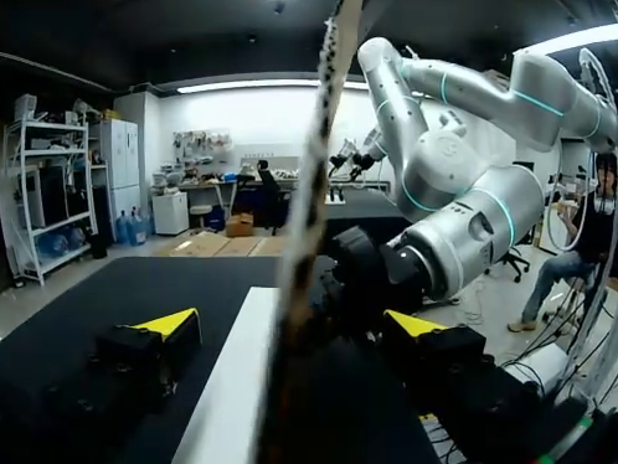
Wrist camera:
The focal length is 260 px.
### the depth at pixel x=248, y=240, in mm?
1670

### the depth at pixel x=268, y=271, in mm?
636

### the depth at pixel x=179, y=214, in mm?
3644

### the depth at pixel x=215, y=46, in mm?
3724

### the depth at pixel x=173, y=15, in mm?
2478

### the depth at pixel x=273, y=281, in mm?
577

